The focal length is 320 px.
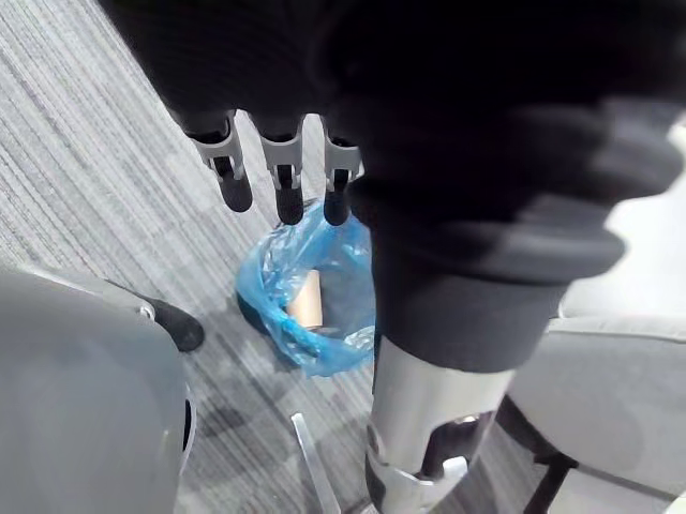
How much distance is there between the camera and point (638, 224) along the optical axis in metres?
0.54

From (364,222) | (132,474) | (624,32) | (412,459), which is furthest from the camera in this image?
(132,474)

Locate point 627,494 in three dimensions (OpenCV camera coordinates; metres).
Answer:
(0.685, 0.564, 0.779)

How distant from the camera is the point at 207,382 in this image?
55.7 cm

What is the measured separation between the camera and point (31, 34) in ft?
1.58

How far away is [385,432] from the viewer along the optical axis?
9.3cm

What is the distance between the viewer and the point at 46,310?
0.464 ft

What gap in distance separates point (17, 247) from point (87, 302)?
17.28 inches

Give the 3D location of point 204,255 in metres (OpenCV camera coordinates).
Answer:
(-0.260, -0.020, 0.572)

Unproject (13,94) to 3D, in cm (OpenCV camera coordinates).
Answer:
(-50.1, -25.5, 46.6)

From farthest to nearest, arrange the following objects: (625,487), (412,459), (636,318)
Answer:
(625,487) > (636,318) > (412,459)

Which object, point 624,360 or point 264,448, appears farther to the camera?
point 264,448

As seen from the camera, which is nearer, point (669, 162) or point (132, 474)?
point (669, 162)

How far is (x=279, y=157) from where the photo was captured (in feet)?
0.43

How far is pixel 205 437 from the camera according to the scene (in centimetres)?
54.9

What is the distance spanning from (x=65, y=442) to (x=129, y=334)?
0.215ft

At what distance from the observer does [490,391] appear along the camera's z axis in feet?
0.25

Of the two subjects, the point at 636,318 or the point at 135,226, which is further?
the point at 135,226

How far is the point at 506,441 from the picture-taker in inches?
34.73

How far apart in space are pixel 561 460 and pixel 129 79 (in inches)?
54.67

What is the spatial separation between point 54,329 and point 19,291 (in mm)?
21

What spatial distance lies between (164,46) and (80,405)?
147mm

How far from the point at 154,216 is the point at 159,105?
19.7cm
